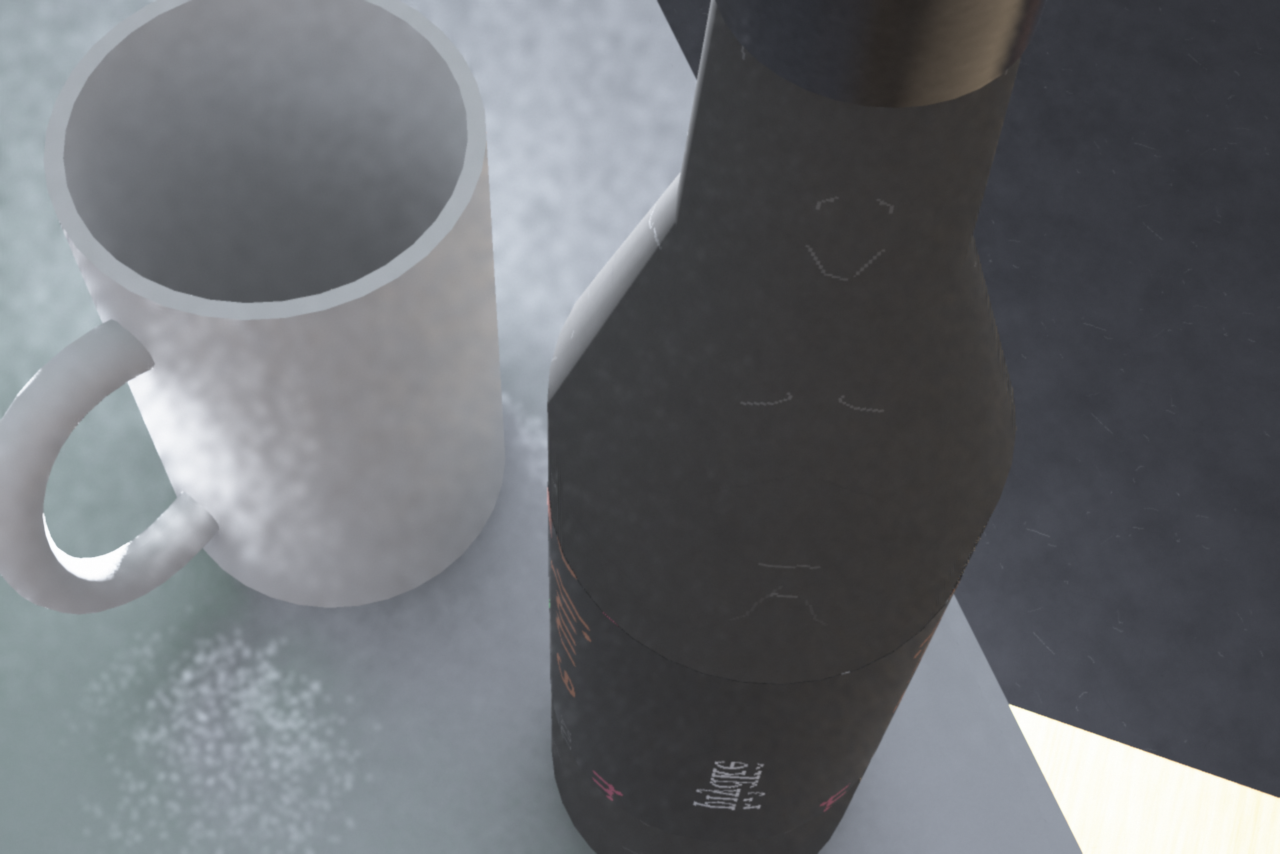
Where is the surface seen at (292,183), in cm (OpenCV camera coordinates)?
(-6.7, -4.7, 33.8)

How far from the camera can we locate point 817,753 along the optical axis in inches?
10.21

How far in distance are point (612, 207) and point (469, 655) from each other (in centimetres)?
11.5

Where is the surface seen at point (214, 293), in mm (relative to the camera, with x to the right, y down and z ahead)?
(-86, -27, 353)

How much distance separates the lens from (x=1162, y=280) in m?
1.811

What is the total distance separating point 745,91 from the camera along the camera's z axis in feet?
0.515

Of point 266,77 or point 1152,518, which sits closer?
point 266,77

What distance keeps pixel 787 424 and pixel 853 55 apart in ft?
0.177

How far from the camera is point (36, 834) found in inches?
13.00

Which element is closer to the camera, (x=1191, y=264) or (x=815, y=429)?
(x=815, y=429)

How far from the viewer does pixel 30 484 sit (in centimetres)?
27.3

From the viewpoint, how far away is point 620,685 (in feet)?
0.816

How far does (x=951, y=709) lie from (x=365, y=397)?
139mm

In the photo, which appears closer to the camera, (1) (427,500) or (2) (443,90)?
(2) (443,90)

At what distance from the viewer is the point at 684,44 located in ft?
6.363

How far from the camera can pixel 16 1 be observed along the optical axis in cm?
42.9

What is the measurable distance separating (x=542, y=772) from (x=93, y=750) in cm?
8.7
